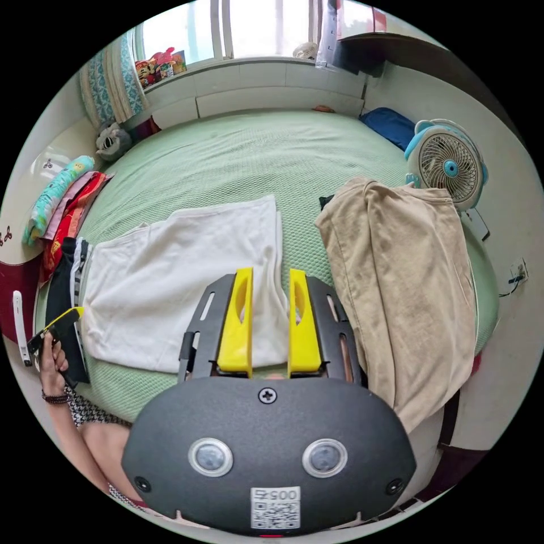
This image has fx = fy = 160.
[INFO] depth order the spot at pixel <173, 265> vs the spot at pixel <195, 159> - farther: the spot at pixel <195, 159>
[INFO] the spot at pixel <240, 151>/the spot at pixel <408, 277> farther from lens: the spot at pixel <240, 151>
[INFO] range the spot at pixel <353, 238> to the spot at pixel <151, 254>: 37.9 centimetres
[INFO] the spot at pixel <353, 238> depth (from camera): 18.5 centimetres
[INFO] lens-to-spot at pixel <151, 254> distance: 27.9 centimetres
[INFO] the spot at pixel <213, 254> distance to camera: 27.6 centimetres
